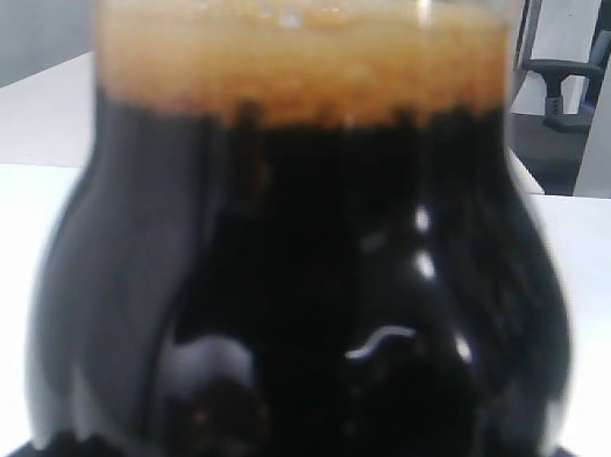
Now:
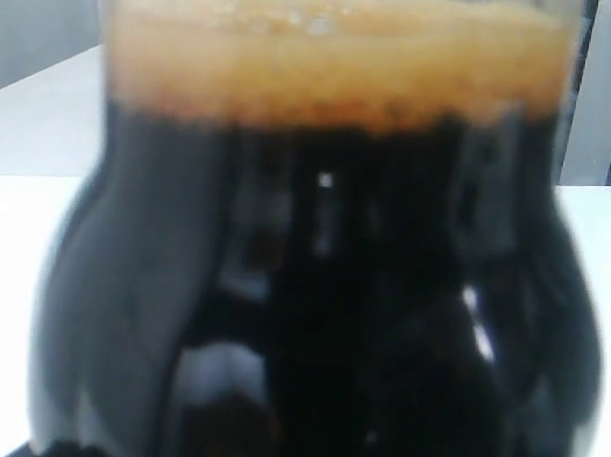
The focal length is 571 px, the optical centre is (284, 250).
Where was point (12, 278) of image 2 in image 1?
[25, 272]
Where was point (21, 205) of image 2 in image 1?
[35, 199]
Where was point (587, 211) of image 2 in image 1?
[599, 223]
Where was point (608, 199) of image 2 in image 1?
out of view
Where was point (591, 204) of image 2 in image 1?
[604, 216]
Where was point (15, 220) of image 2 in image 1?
[29, 214]
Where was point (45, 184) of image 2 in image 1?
[59, 179]
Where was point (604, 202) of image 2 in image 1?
out of view
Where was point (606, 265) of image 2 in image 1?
out of view
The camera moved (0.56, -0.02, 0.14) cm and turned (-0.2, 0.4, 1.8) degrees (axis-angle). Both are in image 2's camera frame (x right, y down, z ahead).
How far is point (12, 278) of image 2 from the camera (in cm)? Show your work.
In image 1: (25, 272)
Lens distortion: small
With the camera's turn undone = (25, 272) rotated by (0.2, -0.4, -1.8) degrees = (21, 278)
Disparity in x = 21 - 12 = 9 px, too small to triangulate
Depth ≈ 39.3 cm
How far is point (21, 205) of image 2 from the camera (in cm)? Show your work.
In image 1: (35, 199)
Lens distortion: small
With the camera's turn undone = (35, 199) rotated by (0.2, -0.4, -1.8) degrees = (29, 205)
Disparity in x = 29 - 21 = 8 px, too small to triangulate
Depth ≈ 51.0 cm
